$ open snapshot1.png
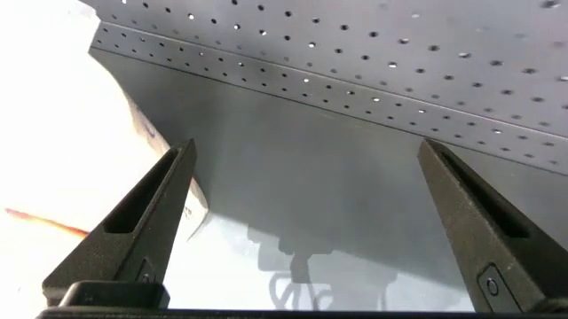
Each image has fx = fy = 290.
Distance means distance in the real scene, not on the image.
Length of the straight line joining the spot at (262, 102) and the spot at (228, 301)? The direct distance between the spot at (262, 102) and the spot at (228, 301) works out to 21.3 cm.
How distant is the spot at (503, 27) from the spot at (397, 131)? The segment joining the spot at (397, 131) and the spot at (503, 27) has a length of 14.0 cm.
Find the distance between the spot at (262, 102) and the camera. The distance between the lens and the spot at (262, 102) is 34.8 cm.
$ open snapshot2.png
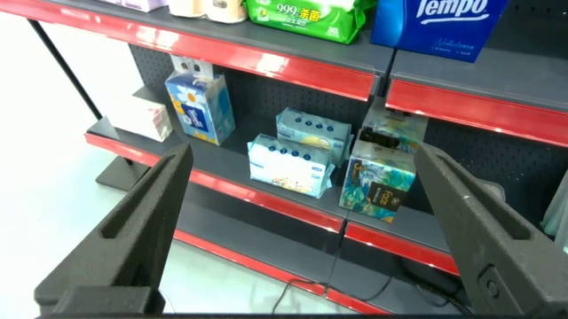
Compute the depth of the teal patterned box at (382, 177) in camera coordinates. Looking through the camera, the teal patterned box at (382, 177) is about 59.3 cm away.
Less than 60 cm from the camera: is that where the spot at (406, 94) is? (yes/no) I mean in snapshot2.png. yes
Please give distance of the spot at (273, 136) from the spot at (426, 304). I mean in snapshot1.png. The actual distance between the spot at (273, 136) and the spot at (426, 304) is close to 21.4 cm.
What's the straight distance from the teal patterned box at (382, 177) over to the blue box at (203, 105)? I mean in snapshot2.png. Measured in 3D, the distance from the teal patterned box at (382, 177) to the blue box at (203, 105) is 47.6 cm.
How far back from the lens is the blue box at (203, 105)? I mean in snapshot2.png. Relative to the camera, the blue box at (203, 105) sits at a depth of 75.6 cm.
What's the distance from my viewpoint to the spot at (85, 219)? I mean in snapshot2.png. Seen from the camera, the spot at (85, 219) lies at a depth of 127.9 cm.
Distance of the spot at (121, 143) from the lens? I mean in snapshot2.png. From the look of it, the spot at (121, 143) is 86.5 cm from the camera.
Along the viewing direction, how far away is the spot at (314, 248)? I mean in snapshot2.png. The spot at (314, 248) is at a depth of 102.5 cm.
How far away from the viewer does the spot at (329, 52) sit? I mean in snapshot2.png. In camera coordinates, the spot at (329, 52) has a depth of 43.9 cm.
